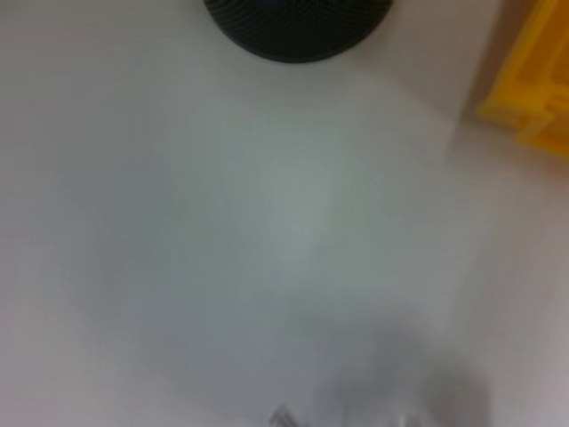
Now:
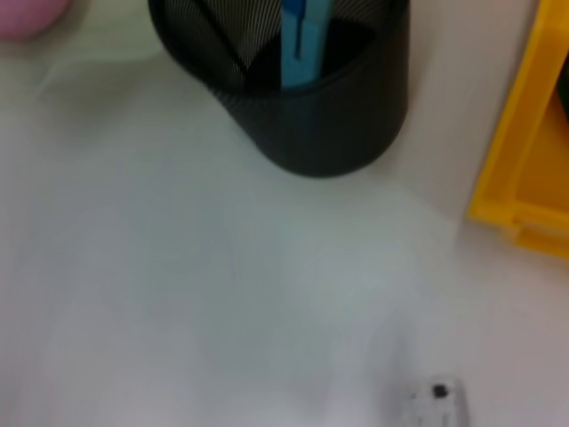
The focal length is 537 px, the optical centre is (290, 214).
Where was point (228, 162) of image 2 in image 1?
[173, 43]
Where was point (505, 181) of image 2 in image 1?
[545, 54]
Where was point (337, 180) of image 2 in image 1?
[311, 68]
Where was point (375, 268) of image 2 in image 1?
[355, 176]
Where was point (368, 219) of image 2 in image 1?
[348, 117]
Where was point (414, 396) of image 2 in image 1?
[397, 320]
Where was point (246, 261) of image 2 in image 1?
[199, 167]
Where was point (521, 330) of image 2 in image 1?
[520, 246]
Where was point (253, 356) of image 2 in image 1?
[210, 279]
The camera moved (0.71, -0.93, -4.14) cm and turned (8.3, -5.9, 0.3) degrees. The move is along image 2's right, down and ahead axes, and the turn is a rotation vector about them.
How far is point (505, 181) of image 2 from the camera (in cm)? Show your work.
Match in image 1: (545, 54)
Lens distortion: small
With the camera's turn undone = (545, 54) rotated by (-8.3, 5.9, -0.3) degrees = (606, 128)
Disparity in x = 606 − 505 = 101 px
Pixels from centre = 606 − 290 = 316 px
Depth = (focal length × move right − pixels from centre × move ahead) ÷ disparity = (537 × 0.71 − 316 × (-4.14)) ÷ 101 = (381.27 − (-1308.24)) ÷ 101 = 1689.51 ÷ 101 = 16.7 cm
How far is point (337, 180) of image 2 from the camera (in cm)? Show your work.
Match in image 1: (311, 68)
Lens distortion: small
With the camera's turn undone = (311, 68) rotated by (-8.3, 5.9, -0.3) degrees = (365, 148)
Disparity in y = 148 − 180 = -32 px
Pixels from centre = 148 − 214 = -66 px
Depth = (focal length × move down − pixels from centre × move ahead) ÷ disparity = (537 × (-0.93) − (-66) × (-4.14)) ÷ (-32) = (-499.41 − 273.24) ÷ (-32) = -772.65 ÷ (-32) = 24.1 cm
